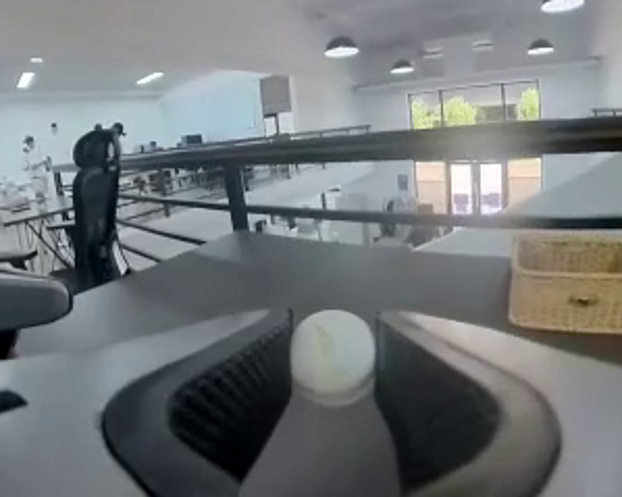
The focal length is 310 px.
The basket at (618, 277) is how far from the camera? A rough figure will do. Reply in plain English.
From the viewpoint of this photo, the basket at (618, 277) is 31 cm away.
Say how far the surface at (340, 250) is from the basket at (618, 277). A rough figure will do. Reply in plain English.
The estimated distance from the basket at (618, 277) to the surface at (340, 250) is 59 cm.
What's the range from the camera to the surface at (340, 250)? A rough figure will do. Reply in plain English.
The camera sees the surface at (340, 250) at a depth of 81 cm.
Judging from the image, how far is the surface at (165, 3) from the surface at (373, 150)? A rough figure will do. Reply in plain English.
The vector from the surface at (165, 3) to the surface at (373, 150) has a length of 440 cm.
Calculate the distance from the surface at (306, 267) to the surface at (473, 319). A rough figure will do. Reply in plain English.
The actual distance between the surface at (306, 267) and the surface at (473, 319) is close to 38 cm.
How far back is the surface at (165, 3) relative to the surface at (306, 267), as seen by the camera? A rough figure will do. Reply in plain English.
With the surface at (306, 267) set to zero depth, the surface at (165, 3) sits at 245 cm.
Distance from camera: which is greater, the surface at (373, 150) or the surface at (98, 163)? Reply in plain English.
Between the surface at (373, 150) and the surface at (98, 163), the more distant from the lens is the surface at (98, 163).
